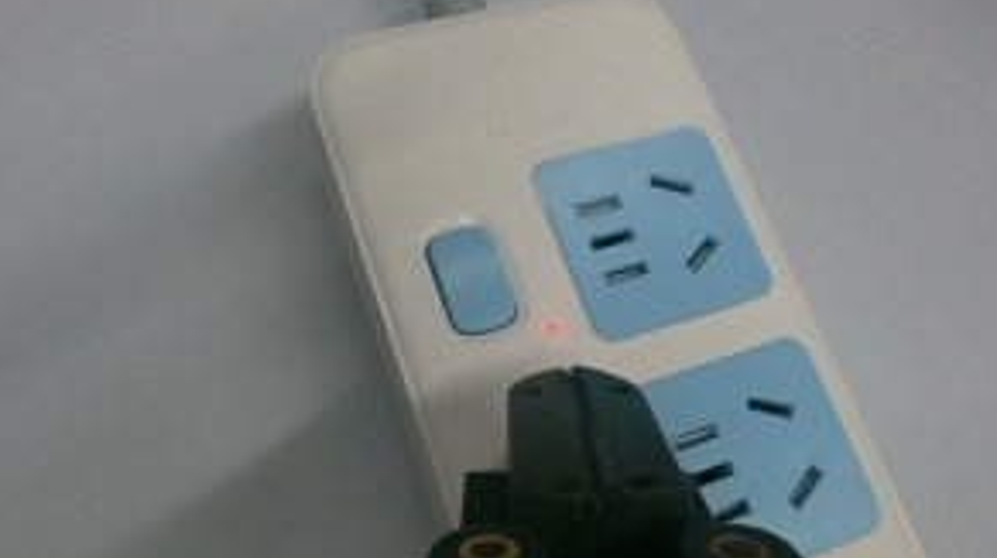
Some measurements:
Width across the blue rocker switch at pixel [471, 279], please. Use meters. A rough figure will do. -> About 0.01 m.
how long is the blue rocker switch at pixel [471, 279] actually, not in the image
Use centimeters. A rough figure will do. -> About 2 cm.
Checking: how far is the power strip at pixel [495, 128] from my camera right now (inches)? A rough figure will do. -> About 5 in.
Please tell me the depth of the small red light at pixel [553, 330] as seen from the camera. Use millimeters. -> About 119 mm.
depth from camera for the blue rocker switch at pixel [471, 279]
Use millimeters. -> About 120 mm.
